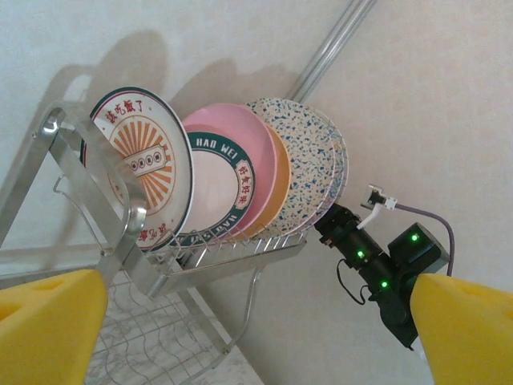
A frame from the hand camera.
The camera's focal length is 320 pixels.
TCP lateral offset to the speckled plate @ (305, 135) (cm): 7 to the right
TCP lateral offset to the pink plate @ (234, 122) (cm): 4 to the left
TCP lateral offset to the orange-centred plate @ (284, 176) (cm): 3 to the right
end effector to the speckled plate @ (305, 135) axial (cm): 43
the orange-centred plate @ (284, 176) offset from the gripper tips along pointing direction (cm): 32
depth of the pink plate @ (234, 122) (cm): 45
